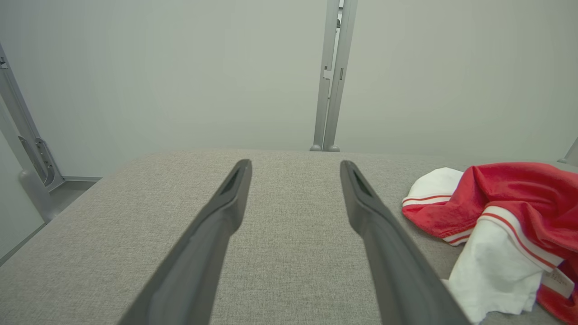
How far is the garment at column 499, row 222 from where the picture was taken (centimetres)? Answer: Somewhere near 19.4 cm.
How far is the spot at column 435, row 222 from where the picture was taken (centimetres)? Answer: Somewhere near 25.3 cm.
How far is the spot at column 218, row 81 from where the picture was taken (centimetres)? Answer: Somewhere near 68.2 cm.
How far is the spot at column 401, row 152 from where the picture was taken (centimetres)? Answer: Somewhere near 80.1 cm.
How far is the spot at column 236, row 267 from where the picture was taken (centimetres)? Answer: Somewhere near 22.3 cm.
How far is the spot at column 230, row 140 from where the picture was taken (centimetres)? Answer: Somewhere near 77.4 cm.
